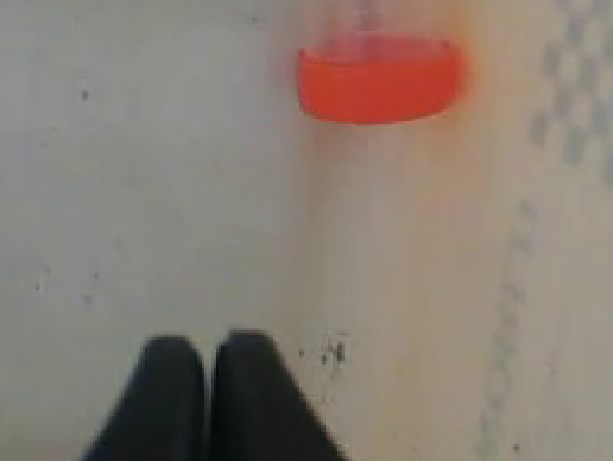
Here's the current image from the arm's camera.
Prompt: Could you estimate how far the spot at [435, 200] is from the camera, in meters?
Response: 0.270 m

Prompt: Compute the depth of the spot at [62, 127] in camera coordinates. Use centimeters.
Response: 26.4 cm

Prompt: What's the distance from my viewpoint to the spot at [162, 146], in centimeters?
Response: 27.0 cm

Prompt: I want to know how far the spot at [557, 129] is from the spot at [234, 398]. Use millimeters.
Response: 131 mm

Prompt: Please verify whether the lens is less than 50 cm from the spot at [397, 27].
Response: yep

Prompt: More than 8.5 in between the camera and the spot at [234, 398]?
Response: nope

